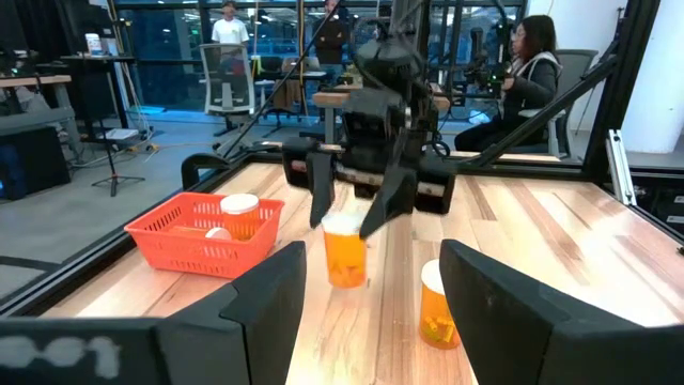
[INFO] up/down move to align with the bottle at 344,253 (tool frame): 4 inches down
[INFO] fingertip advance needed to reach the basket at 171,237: 9 inches
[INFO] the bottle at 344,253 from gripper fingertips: 9 inches
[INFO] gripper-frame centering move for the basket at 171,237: 8 inches to the left and 4 inches down
